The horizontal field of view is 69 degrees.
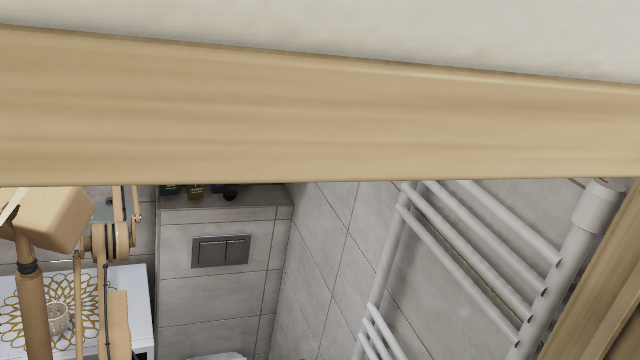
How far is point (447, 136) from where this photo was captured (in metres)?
0.207

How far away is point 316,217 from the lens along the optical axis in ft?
5.270

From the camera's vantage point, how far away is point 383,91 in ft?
0.606

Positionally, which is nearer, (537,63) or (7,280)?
(537,63)

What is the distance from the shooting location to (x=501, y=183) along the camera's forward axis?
31.70 inches

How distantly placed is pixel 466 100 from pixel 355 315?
1212 millimetres

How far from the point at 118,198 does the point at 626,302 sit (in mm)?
1197

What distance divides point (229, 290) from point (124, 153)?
1842 mm

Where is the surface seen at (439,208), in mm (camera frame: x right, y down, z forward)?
(247, 59, 967)

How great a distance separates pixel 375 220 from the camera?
1220mm

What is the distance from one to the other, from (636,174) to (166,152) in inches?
10.19

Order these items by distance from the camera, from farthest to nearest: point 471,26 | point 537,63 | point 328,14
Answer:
1. point 537,63
2. point 471,26
3. point 328,14

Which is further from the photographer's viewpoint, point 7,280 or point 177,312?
point 177,312

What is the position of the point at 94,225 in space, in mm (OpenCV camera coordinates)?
(-564, 114, 1169)

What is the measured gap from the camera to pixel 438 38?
195 mm

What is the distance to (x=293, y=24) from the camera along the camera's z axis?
6.76 inches

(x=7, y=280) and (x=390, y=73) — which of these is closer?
(x=390, y=73)

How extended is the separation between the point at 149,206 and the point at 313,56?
68.81 inches

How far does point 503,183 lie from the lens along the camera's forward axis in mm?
801

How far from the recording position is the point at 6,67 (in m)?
0.137

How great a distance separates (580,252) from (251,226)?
52.76 inches

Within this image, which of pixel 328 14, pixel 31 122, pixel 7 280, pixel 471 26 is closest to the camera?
pixel 31 122

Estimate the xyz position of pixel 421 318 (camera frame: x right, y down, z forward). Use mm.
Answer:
(224, 306, 1033)
